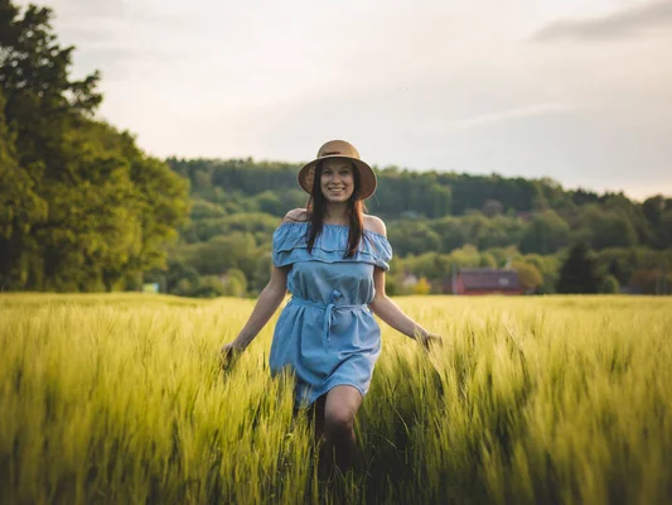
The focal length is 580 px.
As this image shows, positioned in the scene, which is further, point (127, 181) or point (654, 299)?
point (127, 181)

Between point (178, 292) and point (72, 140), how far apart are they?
51.2 metres

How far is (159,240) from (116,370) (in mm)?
35474

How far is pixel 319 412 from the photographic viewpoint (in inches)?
125

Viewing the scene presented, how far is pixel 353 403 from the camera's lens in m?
2.88

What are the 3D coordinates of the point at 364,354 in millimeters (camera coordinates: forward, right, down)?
(3218, 159, 560)

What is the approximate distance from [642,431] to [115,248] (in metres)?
28.7

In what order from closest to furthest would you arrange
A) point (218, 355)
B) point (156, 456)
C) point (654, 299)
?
point (156, 456), point (218, 355), point (654, 299)

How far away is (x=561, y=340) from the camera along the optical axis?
9.22 ft

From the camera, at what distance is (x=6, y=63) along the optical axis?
2584 centimetres

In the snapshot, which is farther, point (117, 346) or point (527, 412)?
point (117, 346)

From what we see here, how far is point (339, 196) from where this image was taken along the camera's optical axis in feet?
11.7

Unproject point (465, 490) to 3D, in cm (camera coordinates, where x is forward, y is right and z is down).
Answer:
(218, 48, 89)

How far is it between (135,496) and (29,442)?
34 cm

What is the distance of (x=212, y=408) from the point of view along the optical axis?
2.28 meters

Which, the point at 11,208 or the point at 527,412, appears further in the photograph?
the point at 11,208

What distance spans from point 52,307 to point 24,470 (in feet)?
8.30

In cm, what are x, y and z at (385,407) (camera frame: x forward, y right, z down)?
(340, 29, 90)

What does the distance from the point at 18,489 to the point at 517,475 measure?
4.71 ft

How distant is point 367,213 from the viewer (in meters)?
3.86

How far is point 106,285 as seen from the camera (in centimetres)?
3310

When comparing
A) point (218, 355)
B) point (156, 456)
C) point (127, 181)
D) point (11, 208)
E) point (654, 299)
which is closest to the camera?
point (156, 456)

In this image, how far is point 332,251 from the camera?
134 inches
